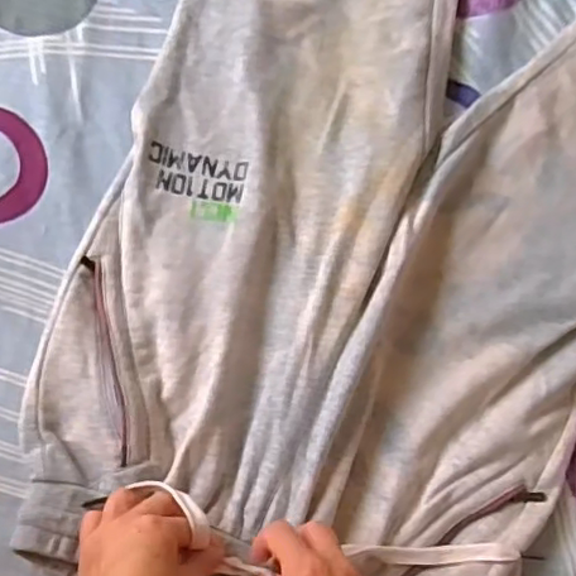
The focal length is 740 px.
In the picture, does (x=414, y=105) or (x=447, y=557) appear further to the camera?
(x=414, y=105)

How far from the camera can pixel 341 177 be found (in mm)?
563

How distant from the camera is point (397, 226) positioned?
0.542 meters

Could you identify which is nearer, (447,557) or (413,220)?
(447,557)

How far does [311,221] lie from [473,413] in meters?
0.177

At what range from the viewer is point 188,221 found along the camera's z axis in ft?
1.760

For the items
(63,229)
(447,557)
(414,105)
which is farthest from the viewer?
(414,105)

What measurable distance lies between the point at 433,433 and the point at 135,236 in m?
0.246

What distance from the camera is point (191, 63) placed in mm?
585

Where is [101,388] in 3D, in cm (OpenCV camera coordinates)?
(-12.2, 6.6, 47.6)

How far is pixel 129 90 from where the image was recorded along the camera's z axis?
22.77 inches

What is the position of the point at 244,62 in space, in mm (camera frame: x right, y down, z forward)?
(-34, -157, 587)

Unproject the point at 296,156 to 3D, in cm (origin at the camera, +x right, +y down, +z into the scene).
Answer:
(0.4, -9.0, 57.3)

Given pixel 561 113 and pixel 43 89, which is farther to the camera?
pixel 561 113

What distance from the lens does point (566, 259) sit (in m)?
0.572

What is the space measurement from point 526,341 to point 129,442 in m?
0.289

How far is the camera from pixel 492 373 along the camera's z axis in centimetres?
53.2

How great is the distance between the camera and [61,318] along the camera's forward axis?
1.627ft

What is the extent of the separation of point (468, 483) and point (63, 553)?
27.3cm

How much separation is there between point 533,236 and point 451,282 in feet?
0.255

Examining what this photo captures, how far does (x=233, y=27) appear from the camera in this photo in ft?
1.955

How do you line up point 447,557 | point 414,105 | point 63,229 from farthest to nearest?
point 414,105, point 63,229, point 447,557

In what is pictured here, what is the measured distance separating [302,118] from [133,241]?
0.515ft
